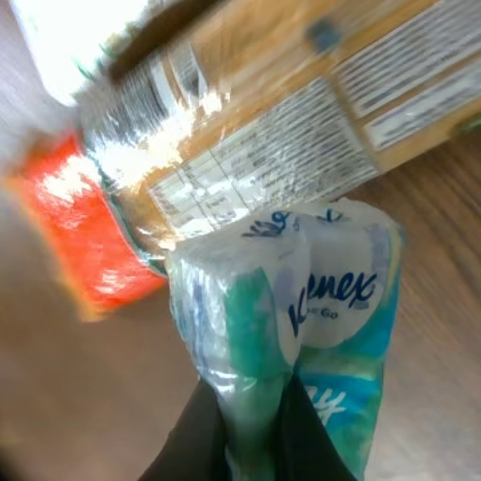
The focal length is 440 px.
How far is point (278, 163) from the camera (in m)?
0.158
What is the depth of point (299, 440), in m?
0.065
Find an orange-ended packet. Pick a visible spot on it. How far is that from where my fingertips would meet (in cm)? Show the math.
Where the fingertips would meet: at (247, 398), depth ≈ 9.5 cm
Orange-ended packet: at (55, 185), depth ≈ 19.3 cm
Forward = object depth - fingertip depth = 19.3 - 9.5 = 9.8 cm
Right of the fingertips ≈ -8.6 cm
Down from the fingertips ≈ -5.9 cm
Distance = sqrt(forward^2 + right^2 + down^2) = sqrt(9.8^2 + (-8.6)^2 + (-5.9)^2) = 14.3 cm
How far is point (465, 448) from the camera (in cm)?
19.2
